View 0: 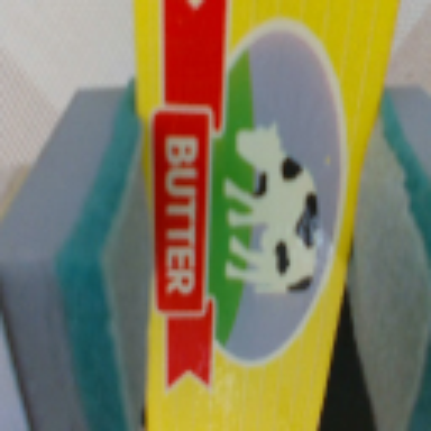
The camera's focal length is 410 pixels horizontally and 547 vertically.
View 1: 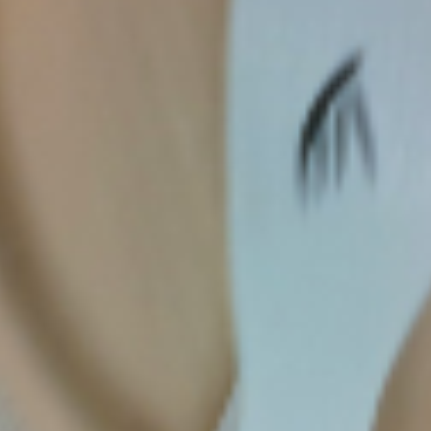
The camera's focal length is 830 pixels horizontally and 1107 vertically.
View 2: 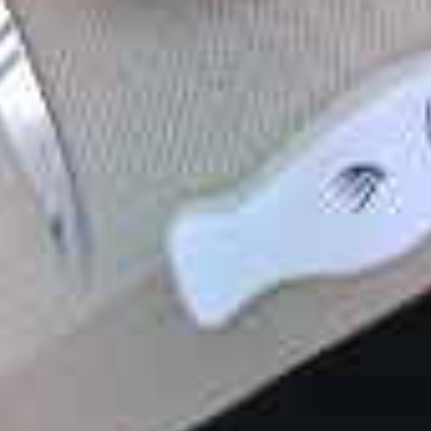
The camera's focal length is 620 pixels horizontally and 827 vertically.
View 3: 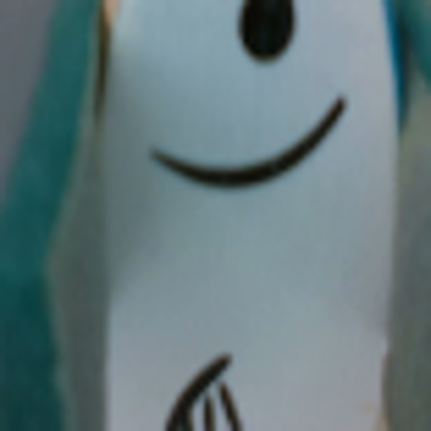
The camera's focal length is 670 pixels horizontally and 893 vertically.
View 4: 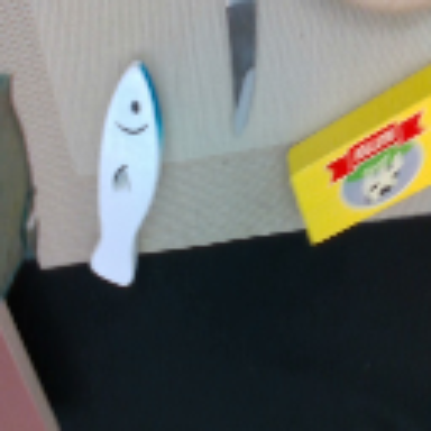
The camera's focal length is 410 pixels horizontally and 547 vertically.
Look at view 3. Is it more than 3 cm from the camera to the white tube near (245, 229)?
yes
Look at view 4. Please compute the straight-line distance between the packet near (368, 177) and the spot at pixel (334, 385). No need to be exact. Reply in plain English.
approx 13 cm
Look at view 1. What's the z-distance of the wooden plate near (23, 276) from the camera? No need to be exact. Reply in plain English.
Approximately 11 cm.
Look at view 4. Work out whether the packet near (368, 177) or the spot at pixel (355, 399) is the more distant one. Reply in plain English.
The farther one is the spot at pixel (355, 399).
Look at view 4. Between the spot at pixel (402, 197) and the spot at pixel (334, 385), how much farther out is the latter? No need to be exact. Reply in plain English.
Around 7 cm, I think.
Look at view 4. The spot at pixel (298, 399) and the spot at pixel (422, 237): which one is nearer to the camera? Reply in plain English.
The closer one is the spot at pixel (422, 237).
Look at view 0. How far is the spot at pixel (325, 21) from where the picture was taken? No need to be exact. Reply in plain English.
Approximately 6 cm.
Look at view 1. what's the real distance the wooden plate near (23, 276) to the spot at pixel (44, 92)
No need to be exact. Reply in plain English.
It's about 2 cm.
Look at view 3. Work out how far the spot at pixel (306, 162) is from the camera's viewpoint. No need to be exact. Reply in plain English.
Roughly 7 cm.
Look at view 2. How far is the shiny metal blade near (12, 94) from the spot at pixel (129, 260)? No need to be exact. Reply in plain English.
Somewhere around 5 cm.
